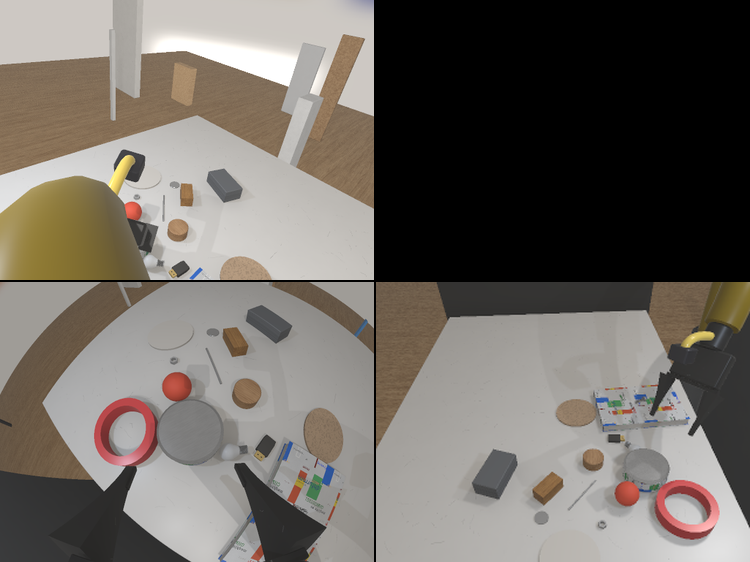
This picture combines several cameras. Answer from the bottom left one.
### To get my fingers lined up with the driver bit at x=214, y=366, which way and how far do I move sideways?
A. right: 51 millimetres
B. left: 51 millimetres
A

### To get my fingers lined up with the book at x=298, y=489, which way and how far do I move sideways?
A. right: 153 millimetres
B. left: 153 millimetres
A

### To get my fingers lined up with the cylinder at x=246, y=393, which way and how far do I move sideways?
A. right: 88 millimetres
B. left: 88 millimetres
A

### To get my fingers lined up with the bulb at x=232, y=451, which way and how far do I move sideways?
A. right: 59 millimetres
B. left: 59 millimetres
A

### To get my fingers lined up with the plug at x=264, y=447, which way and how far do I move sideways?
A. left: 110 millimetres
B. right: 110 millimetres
B

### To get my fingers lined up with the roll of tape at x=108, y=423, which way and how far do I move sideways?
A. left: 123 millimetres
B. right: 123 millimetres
A

